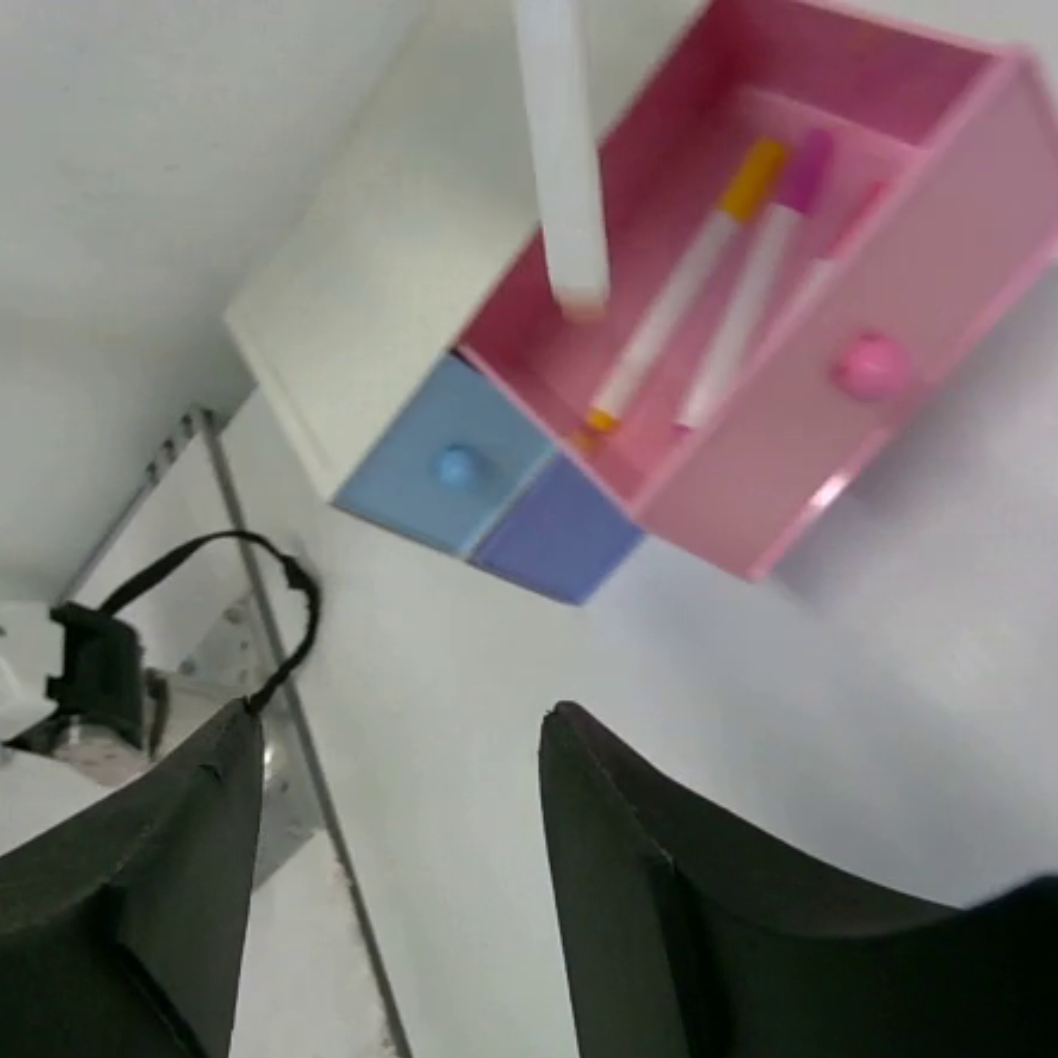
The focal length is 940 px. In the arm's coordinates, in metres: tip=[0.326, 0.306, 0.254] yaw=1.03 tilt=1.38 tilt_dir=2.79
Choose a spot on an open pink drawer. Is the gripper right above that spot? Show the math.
Open pink drawer: pixel (1011, 167)
Where the gripper would land: (951, 878)
Offset right in the picture ≈ 0.094 m
Offset up in the picture ≈ 0.158 m
Picture right, in the arm's axes = (cos(yaw), sin(yaw)) = (cos(1.03), sin(1.03)) = (0.515, 0.857)
Picture up, in the arm's axes = (-sin(yaw), cos(yaw)) = (-0.857, 0.515)
Move = offset right * picture right + offset up * picture up = 0.094 * (0.515, 0.857) + 0.158 * (-0.857, 0.515) = (-0.087, 0.162) m
Target = tip + move = (0.326, 0.306) + (-0.087, 0.162) = (0.239, 0.468) m
Length of the move = sqrt((-0.087)^2 + 0.162^2) = 0.184 m
Lined up (within 0.02 m)? 0.184 >= 0.02, so no
